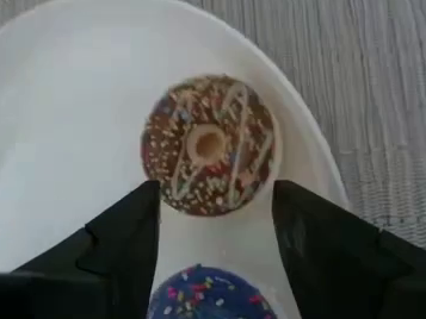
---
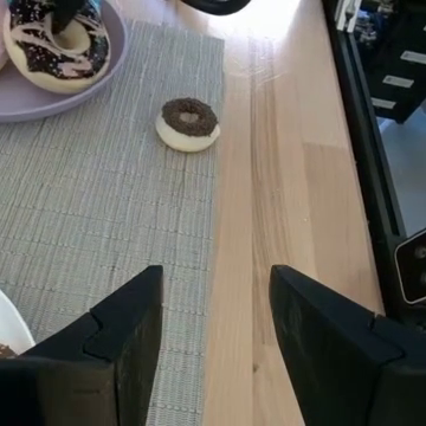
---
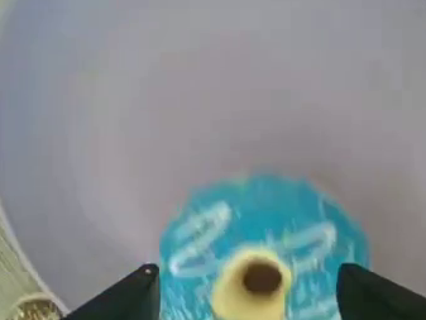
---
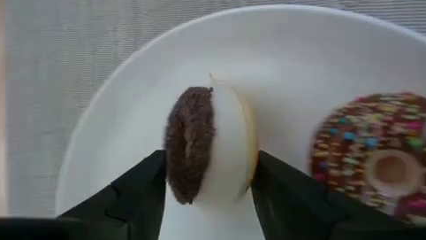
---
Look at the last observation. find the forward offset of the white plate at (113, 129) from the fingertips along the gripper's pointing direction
About 0.040 m, forward only.
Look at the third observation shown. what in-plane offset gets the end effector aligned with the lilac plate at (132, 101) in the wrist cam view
0.047 m to the left and 0.041 m up should do it.
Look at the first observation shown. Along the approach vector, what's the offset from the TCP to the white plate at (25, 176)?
Around 0.055 m to go.
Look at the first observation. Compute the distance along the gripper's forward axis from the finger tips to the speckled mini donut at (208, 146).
Roughly 0.015 m ahead of the tips.
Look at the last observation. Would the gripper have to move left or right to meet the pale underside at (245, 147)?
Looks like right.
